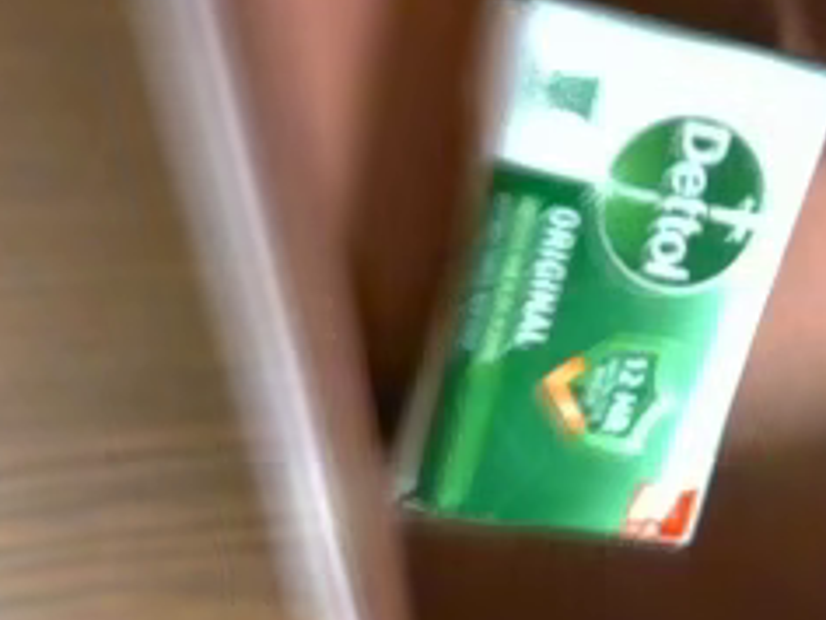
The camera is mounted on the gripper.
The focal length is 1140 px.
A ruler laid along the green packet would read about 8.5 cm.
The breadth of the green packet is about 4.9 cm.
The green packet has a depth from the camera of 17.4 cm.
